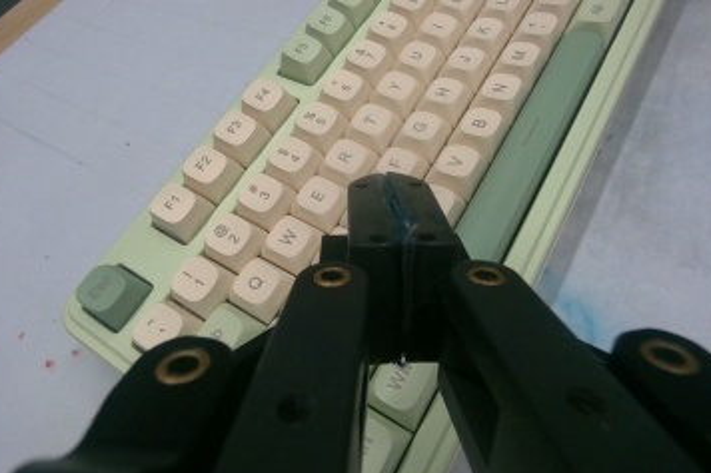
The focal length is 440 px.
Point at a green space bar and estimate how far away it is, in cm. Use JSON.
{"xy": [500, 202], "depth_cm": 14.3}
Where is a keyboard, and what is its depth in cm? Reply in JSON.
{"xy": [450, 92], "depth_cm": 16.7}
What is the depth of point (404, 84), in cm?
17.3
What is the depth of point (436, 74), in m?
0.179
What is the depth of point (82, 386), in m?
0.174
